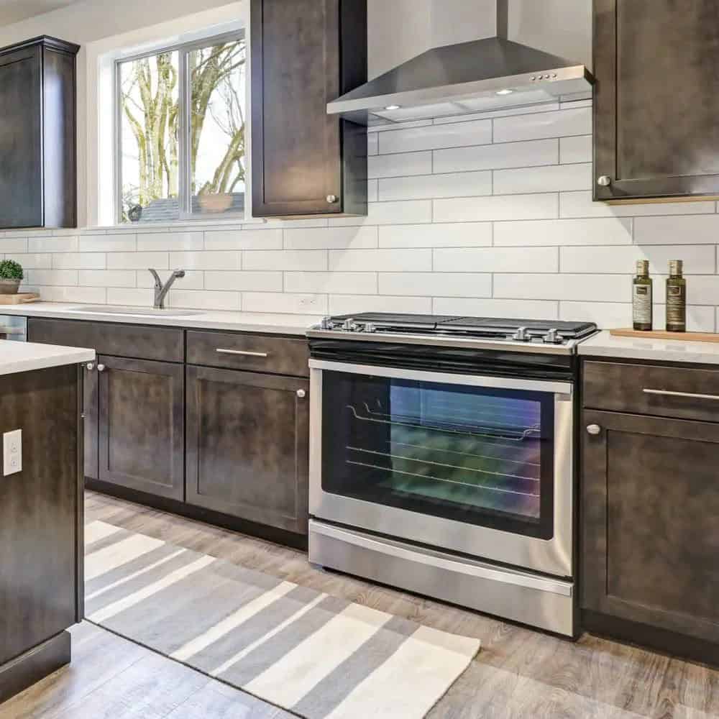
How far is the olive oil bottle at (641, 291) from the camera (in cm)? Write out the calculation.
Edge pixels: (642, 259), (642, 331)
Physical size ≈ 25.6 cm
Size in the image = 331 − 259 = 72 px
Focal length ≈ 690 px
Distance from the camera = focal length × physical size / size in the image = 690 × 25.6 / 72 = 245.3 cm
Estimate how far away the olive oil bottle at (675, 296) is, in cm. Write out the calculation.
Edge pixels: (676, 259), (675, 332)
Physical size ≈ 25.5 cm
Size in the image = √((676 − 675)² + (332 − 259)²) = 73 px
Distance from the camera = focal length × physical size / size in the image = 690 × 25.5 / 73 = 241.0 cm
